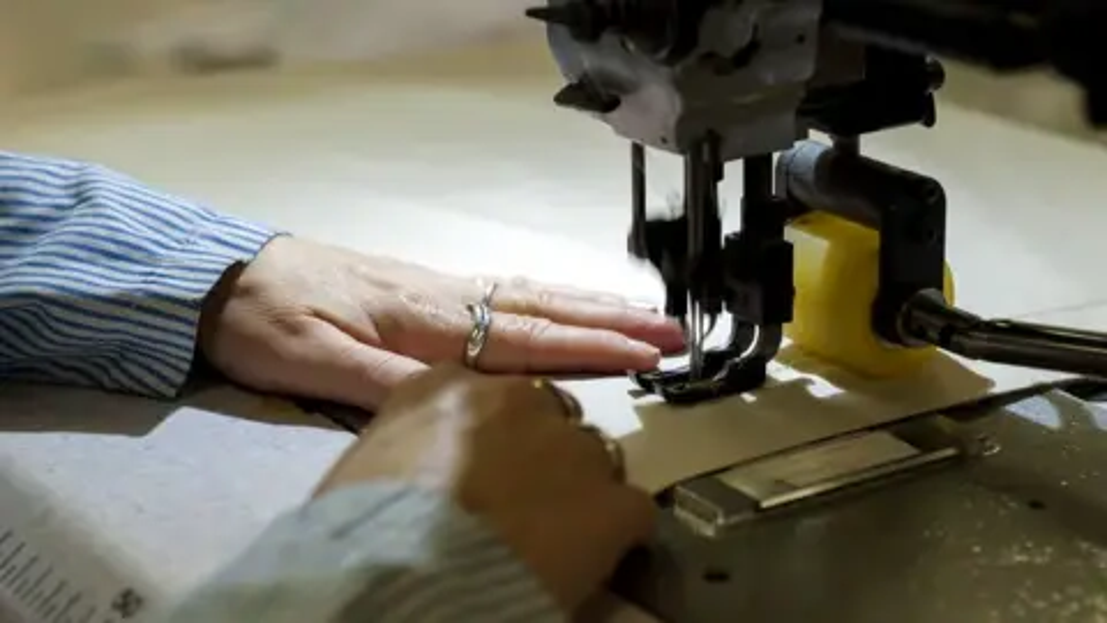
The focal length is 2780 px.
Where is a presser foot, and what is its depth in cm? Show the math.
Pixel: (718, 370)
Edges: (651, 393), (778, 347)
Apparent span = √((778 − 651)² + (393 − 347)²) = 135 px
True span ≈ 4.4 cm
Depth = focal length × true span ÷ apparent span = 2780 × 4.4 ÷ 135 = 90.6 cm
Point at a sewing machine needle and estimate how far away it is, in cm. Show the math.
Pixel: (695, 340)
Edges: (695, 298), (695, 379)
Apparent span = 379 − 298 = 81 px
True span ≈ 2.6 cm
Depth = focal length × true span ÷ apparent span = 2780 × 2.6 ÷ 81 = 89.2 cm
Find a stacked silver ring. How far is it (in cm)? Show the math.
Pixel: (478, 326)
Edges: (471, 368), (492, 282)
Apparent span = √((492 − 471)² + (368 − 282)²) = 89 px
True span ≈ 2.9 cm
Depth = focal length × true span ÷ apparent span = 2780 × 2.9 ÷ 89 = 90.6 cm
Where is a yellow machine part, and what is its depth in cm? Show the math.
Pixel: (845, 298)
Edges: (806, 215), (879, 377)
Apparent span = √((879 − 806)² + (377 − 215)²) = 178 px
True span ≈ 5.9 cm
Depth = focal length × true span ÷ apparent span = 2780 × 5.9 ÷ 178 = 92.1 cm
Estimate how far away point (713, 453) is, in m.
0.847
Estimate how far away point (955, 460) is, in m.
0.839
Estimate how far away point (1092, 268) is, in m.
1.033
